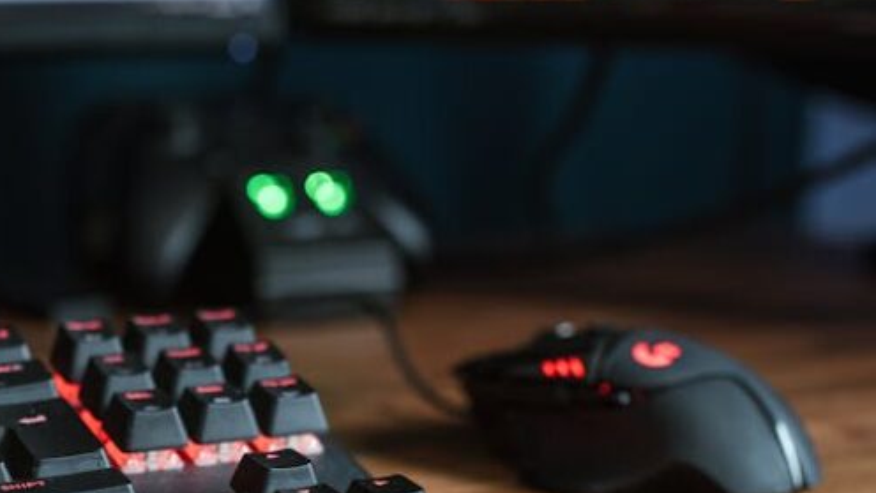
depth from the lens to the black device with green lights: 104.7 cm
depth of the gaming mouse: 80.4 cm
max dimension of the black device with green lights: 13.6 cm
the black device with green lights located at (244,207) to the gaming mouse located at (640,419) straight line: 28.4 cm
